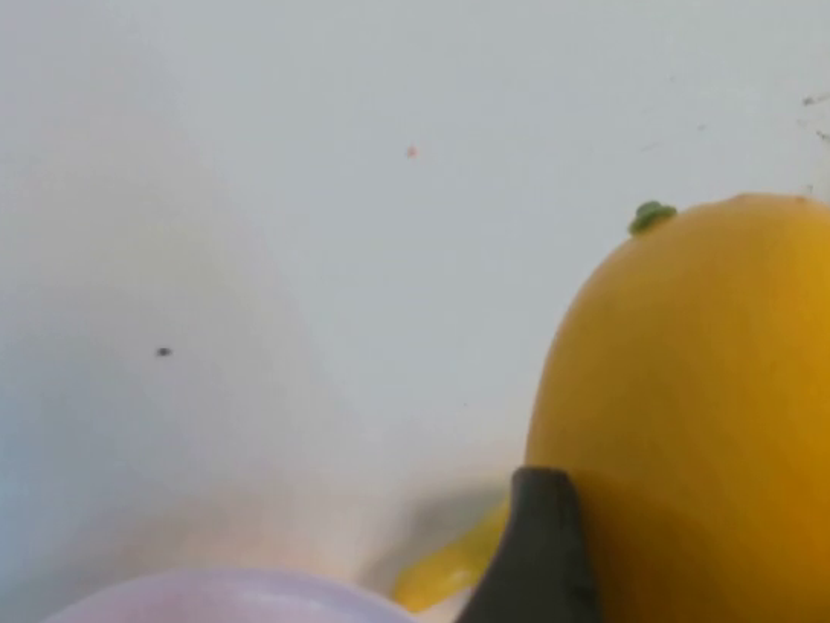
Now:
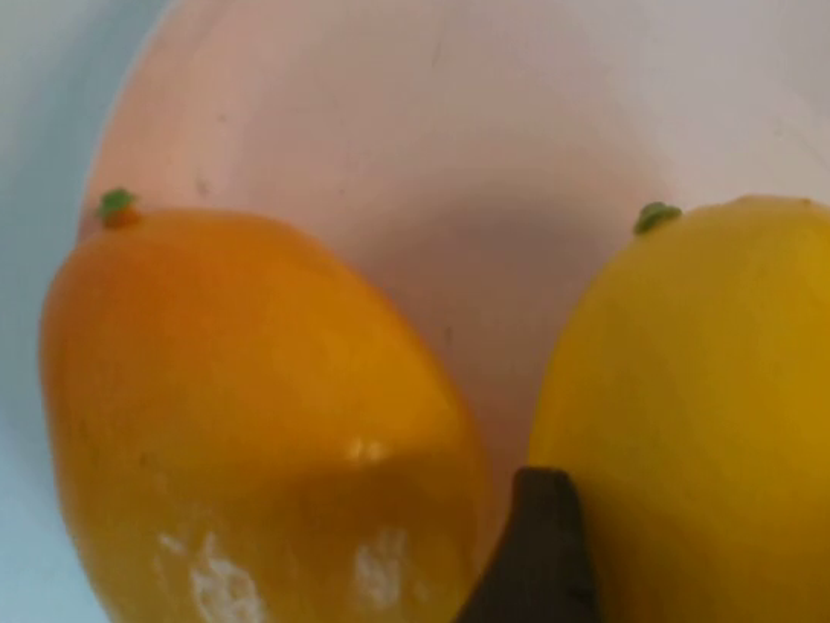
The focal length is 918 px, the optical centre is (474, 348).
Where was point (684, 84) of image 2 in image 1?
out of view
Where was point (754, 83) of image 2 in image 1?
out of view
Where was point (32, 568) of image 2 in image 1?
out of view
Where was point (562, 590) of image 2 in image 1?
on the gripper
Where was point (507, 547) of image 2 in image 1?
on the gripper
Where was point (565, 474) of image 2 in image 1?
on the gripper
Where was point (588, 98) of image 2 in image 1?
out of view
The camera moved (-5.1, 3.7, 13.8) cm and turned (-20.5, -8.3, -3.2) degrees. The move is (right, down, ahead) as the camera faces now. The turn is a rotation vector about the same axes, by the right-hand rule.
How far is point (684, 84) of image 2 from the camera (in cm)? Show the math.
Same point in image 1: out of view, so can't triangulate
Depth ≈ 16.9 cm
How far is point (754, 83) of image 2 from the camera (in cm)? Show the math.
Same point in image 1: out of view, so can't triangulate
Depth ≈ 16.7 cm
